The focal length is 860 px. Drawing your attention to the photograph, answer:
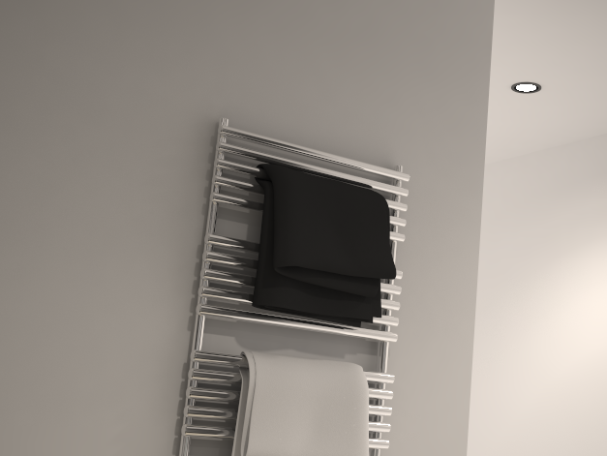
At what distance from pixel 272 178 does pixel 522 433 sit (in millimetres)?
2328

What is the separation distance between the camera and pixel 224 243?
5.51 ft

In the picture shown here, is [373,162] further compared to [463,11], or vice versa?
[463,11]

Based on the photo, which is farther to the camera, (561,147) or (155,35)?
(561,147)

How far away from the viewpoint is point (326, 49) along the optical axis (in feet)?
6.28

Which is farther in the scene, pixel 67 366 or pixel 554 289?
pixel 554 289

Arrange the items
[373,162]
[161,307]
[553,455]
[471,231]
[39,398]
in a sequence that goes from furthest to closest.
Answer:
[553,455] → [471,231] → [373,162] → [161,307] → [39,398]

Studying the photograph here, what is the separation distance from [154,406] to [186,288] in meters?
0.23

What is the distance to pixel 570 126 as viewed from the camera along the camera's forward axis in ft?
11.3

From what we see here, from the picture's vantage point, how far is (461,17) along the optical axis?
7.00 feet

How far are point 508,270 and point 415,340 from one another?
200 centimetres

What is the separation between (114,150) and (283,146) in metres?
0.35

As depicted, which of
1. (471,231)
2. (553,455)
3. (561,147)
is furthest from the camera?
(561,147)

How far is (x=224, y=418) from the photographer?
1641 millimetres

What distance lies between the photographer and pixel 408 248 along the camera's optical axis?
1.97 m

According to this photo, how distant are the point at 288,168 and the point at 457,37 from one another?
67 centimetres

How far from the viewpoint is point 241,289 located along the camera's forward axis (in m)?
1.74

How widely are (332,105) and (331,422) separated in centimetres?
69

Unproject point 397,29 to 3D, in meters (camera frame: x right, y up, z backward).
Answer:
(0.22, 0.47, -2.03)

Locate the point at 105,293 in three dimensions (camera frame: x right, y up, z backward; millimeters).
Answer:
(-369, -122, -1593)

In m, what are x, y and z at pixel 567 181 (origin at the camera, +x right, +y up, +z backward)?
(1.12, 0.20, -3.63)

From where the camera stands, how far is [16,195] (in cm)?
153

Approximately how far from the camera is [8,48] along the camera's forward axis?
1.55 meters
